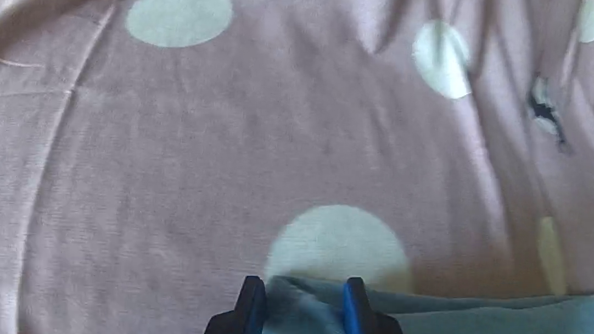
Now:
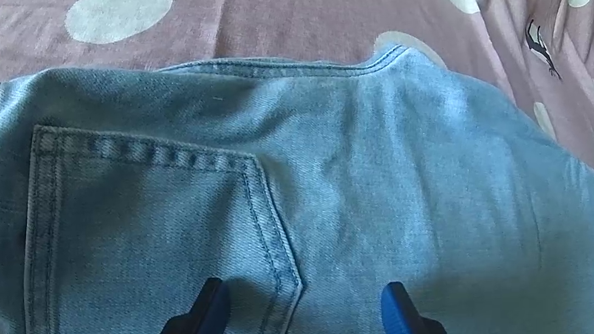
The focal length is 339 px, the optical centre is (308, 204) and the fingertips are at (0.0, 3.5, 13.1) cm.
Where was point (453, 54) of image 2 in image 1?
[419, 204]
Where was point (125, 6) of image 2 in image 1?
out of view
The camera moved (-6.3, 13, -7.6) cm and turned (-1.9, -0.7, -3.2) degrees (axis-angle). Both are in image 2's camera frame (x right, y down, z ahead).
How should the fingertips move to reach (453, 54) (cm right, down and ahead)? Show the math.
In image 1: (419, 204)
Lens distortion: too large to triangulate
Estimated depth: about 25.0 cm
Right of the camera: about 12.5 cm
Down from the camera: about -12.9 cm
From the fingertips = (right, down, depth) - fingertips = (12.5, -12.9, 25.0) - (0.0, 3.5, 13.1) = (12.5, -16.4, 11.9) cm
Would closing now pinch that exact spot? no
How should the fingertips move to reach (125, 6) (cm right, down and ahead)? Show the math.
In image 1: out of view, so can't triangulate
Estimated depth: about 16.0 cm
Right of the camera: about -11.3 cm
Down from the camera: about -12.2 cm
From the fingertips = (right, down, depth) - fingertips = (-11.3, -12.2, 16.0) - (0.0, 3.5, 13.1) = (-11.3, -15.7, 2.9) cm
Would closing now pinch that exact spot? no
